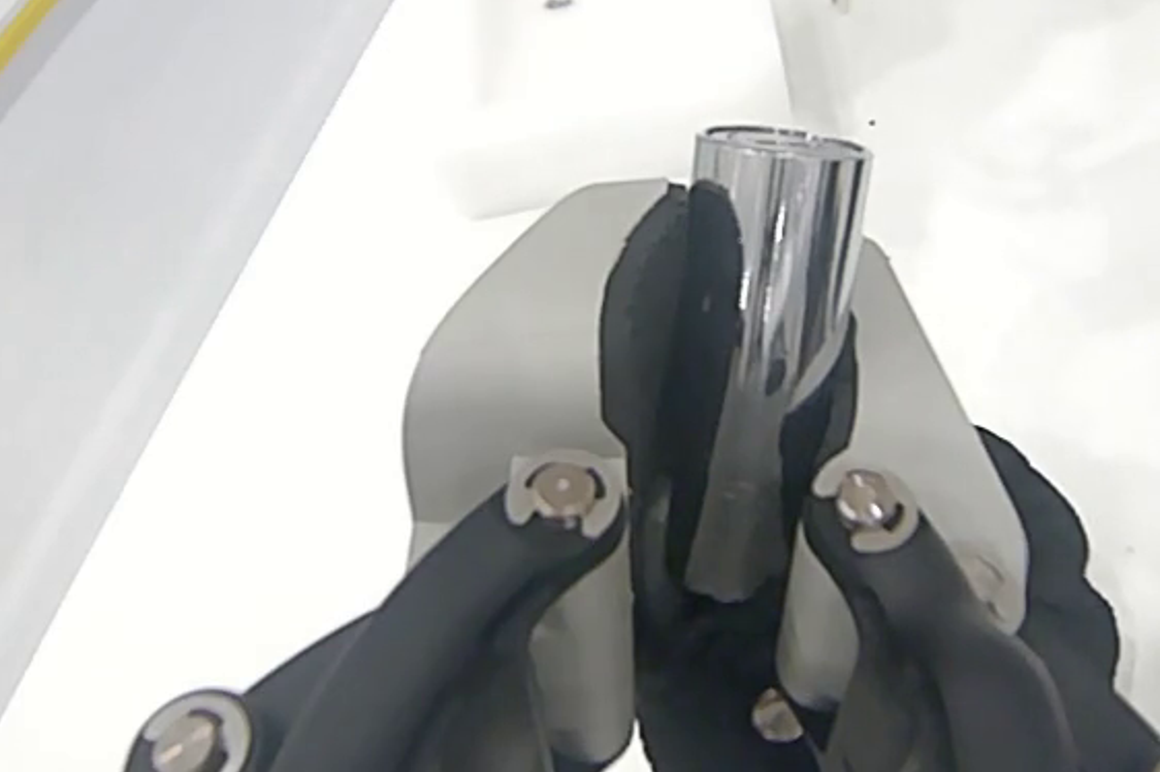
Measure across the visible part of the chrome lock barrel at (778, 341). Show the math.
Physical size ≈ 4.9 cm
Edges: (774, 569), (782, 128)
Size in the image = √((782 - 774)² + (569 - 128)²) = 441 px
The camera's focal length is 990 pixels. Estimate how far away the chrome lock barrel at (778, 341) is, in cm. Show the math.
Distance from the camera = focal length · physical size / size in the image = 990 · 4.9 / 441 = 11.0 cm
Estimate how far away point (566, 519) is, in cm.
8.8
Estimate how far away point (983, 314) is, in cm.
36.5
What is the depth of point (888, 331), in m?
0.114
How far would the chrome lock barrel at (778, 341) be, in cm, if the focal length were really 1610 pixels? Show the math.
Distance from the camera = focal length · physical size / size in the image = 1610 · 4.9 / 441 = 17.9 cm
